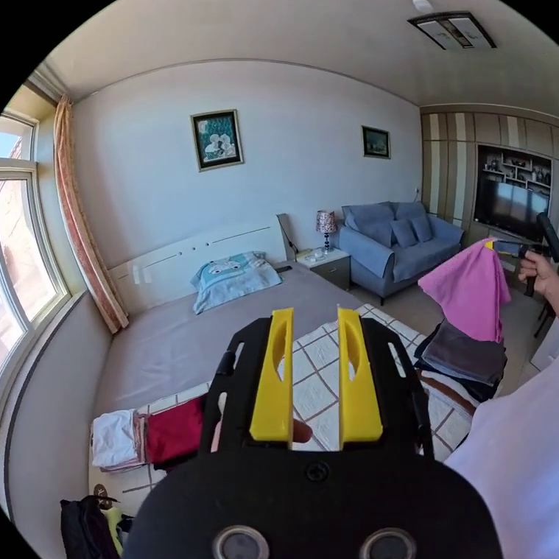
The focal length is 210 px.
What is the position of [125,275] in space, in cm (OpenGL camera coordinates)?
(-195.6, 13.0, -226.2)

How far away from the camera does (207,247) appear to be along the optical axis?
2577 millimetres

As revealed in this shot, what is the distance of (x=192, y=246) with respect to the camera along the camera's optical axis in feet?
8.205

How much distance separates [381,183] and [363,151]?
69.8 cm

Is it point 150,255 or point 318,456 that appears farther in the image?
point 150,255

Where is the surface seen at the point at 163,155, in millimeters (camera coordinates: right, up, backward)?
(-1390, 1497, -2061)

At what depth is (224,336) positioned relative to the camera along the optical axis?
162.5cm

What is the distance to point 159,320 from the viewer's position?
2.096 m

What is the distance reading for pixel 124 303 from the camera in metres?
2.321

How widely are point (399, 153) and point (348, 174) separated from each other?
4.789 feet

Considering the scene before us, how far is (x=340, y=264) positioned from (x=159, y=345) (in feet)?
7.847

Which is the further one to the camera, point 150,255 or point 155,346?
point 150,255

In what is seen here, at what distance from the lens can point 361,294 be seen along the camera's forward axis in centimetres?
275.2

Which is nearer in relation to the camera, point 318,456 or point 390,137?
point 318,456

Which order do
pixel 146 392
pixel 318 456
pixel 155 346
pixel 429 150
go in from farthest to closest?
pixel 429 150 → pixel 155 346 → pixel 146 392 → pixel 318 456

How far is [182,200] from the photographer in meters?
2.330

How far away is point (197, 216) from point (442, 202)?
4.658 m

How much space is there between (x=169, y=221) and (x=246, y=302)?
56.00 inches

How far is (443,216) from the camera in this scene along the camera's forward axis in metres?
3.508

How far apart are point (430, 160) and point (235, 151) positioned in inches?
159.73

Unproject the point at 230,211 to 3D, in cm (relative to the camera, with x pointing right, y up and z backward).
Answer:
(-62.8, 88.0, -258.8)

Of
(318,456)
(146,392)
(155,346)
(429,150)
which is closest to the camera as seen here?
(318,456)

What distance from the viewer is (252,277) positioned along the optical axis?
2.320 m
